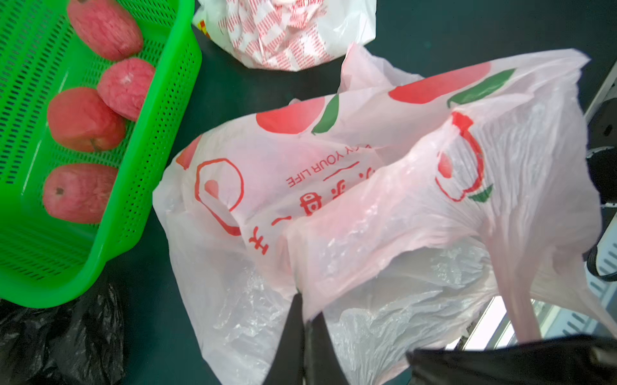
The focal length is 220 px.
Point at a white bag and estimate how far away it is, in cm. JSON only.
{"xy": [288, 35], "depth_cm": 25.4}
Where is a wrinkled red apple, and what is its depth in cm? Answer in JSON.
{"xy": [78, 185], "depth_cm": 24.8}
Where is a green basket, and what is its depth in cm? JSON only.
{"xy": [54, 253], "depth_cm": 27.2}
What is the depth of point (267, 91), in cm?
31.2
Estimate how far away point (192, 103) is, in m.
0.318
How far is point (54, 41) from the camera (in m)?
0.306
